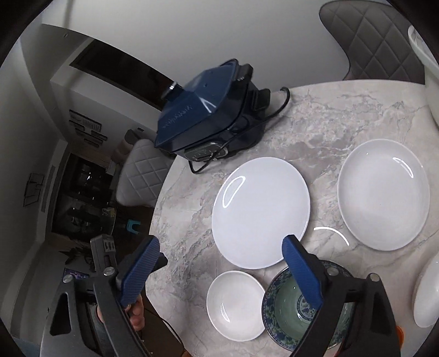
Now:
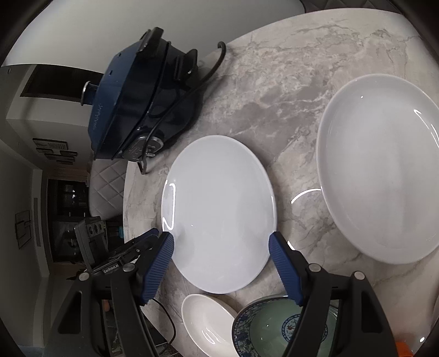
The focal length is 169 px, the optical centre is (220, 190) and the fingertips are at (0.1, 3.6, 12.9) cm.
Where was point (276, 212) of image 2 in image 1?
[309, 214]
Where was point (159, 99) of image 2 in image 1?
[238, 120]
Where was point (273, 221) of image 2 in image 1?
[306, 218]
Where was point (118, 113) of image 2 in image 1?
[205, 120]
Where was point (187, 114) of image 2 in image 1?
[251, 137]
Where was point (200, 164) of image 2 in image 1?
[258, 175]
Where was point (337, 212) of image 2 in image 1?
[346, 218]
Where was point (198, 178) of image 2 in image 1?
[254, 184]
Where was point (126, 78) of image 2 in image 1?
[224, 97]
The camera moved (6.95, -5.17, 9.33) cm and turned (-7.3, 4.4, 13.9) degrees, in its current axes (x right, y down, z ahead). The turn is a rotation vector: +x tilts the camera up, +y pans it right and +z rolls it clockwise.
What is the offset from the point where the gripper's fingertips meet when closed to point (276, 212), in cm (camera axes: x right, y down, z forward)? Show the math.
In image 1: (309, 214)
Lens distortion: large, but it has little effect on this depth
Corrected for the turn = (309, 214) rotated by (7.3, -4.4, -13.9) degrees = (293, 172)
Disparity in y = 172 - 212 = -40 px
Pixels from centre = 172 - 190 = -18 px
Depth = (focal length * move down - pixels from centre * move ahead) / disparity = (169 * (-5.17) - (-18) * 9.33) / (-40) = (-873.73 - (-167.94)) / (-40) = -705.79 / (-40) = 17.6 cm
Right of the camera: about 6.1 cm
Down from the camera: about 2.4 cm
Offset = (right, down, depth) - fingertips = (6.1, 2.4, 17.6) - (0.1, 3.6, 12.9) = (6.0, -1.2, 4.7) cm
Between the fingers? no
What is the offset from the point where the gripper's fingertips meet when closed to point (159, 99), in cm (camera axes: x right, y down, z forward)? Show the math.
In image 1: (238, 120)
Lens distortion: too large to triangulate
Estimated depth: about 23.0 cm
Right of the camera: about -9.9 cm
Down from the camera: about -14.6 cm
Offset = (right, down, depth) - fingertips = (-9.9, -14.6, 23.0) - (0.1, 3.6, 12.9) = (-10.0, -18.2, 10.1) cm
Between the fingers? no
